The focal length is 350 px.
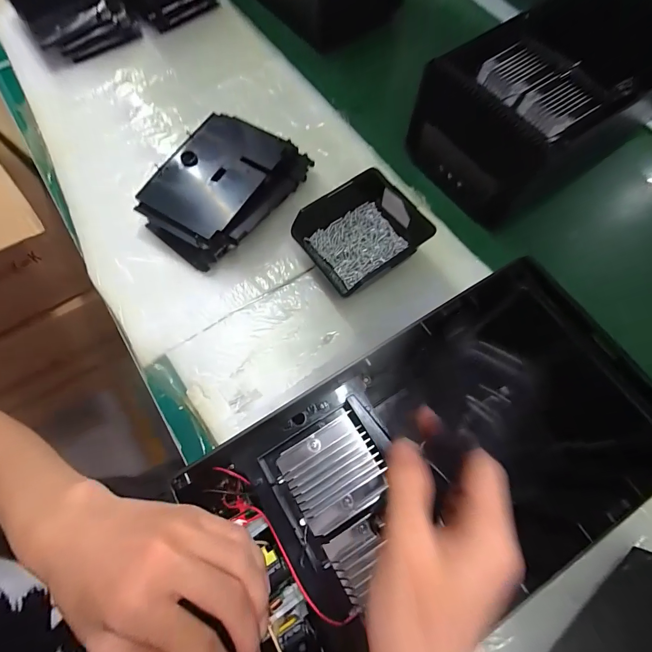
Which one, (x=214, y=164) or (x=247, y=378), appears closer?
(x=247, y=378)

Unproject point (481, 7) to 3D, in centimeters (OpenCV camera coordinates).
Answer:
(35.9, -73.4, 81.7)

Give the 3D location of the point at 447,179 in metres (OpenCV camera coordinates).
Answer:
(0.171, -0.207, 0.500)

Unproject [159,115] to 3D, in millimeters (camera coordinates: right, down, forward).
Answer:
(-269, -341, 575)

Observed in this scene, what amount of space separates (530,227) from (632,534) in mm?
568

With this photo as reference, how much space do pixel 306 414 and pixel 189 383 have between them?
0.575ft

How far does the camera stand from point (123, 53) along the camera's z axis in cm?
63.7

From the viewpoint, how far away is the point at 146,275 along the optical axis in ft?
1.533

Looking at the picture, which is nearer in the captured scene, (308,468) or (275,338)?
(308,468)

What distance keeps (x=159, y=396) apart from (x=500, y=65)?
596mm

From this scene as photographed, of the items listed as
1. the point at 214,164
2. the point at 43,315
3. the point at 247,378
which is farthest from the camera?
the point at 43,315

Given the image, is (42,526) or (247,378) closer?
(42,526)

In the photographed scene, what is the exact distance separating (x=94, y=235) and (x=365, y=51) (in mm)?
760

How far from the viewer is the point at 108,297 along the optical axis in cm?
45.9

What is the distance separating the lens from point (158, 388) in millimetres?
417

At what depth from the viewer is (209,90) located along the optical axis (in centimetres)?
58.6

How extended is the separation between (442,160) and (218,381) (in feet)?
1.388

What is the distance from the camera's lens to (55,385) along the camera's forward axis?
3.160 ft

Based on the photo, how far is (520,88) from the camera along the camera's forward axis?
443 millimetres

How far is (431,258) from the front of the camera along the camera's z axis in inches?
18.24

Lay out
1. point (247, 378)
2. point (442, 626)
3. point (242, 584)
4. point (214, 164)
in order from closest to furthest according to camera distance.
point (442, 626) < point (242, 584) < point (247, 378) < point (214, 164)

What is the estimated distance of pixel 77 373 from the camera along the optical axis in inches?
38.59

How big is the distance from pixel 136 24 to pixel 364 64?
0.513 m
